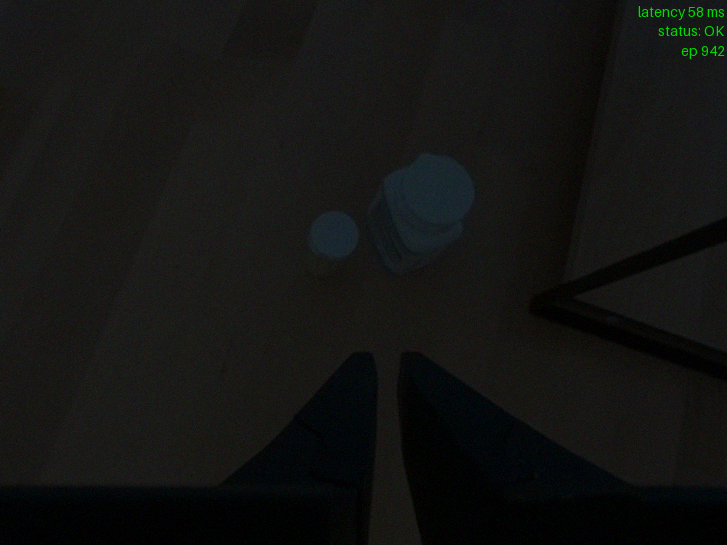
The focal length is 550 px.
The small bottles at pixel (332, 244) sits 294 millimeters from the camera.
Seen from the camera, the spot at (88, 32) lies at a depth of 357 millimeters.
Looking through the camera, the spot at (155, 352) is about 315 millimeters away.
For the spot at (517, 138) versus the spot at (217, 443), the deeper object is the spot at (517, 138).
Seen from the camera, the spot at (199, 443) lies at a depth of 308 millimeters.
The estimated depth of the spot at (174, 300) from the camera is 326 millimeters.
